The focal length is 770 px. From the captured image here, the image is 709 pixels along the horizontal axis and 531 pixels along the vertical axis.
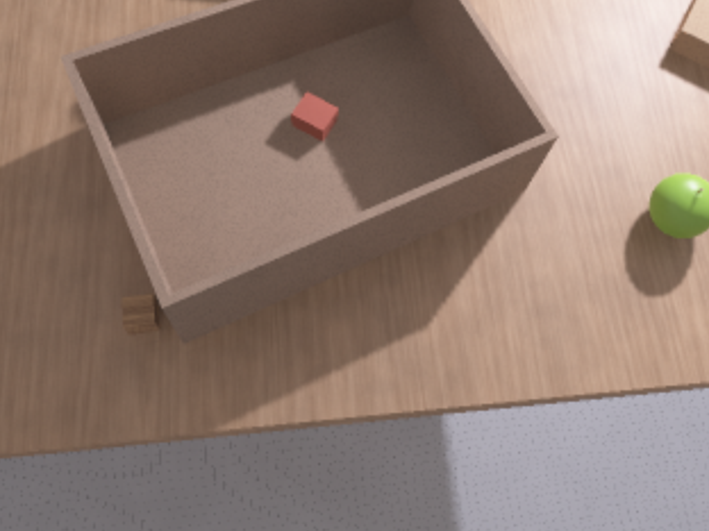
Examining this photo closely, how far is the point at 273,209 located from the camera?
2.560 feet

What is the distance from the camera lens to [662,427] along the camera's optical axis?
62.01 inches

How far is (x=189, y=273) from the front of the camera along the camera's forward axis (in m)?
0.754

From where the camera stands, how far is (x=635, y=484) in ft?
5.039

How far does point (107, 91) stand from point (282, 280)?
263 mm

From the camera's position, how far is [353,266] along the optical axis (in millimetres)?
763

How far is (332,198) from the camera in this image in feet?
2.586

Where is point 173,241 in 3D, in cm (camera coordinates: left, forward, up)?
(17.7, 76.3, 2.5)

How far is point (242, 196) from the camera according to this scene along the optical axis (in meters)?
0.783

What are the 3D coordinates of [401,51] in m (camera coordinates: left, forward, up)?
(-0.053, 0.853, 0.245)

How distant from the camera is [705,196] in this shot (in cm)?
74.8

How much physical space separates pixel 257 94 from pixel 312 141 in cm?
8.3
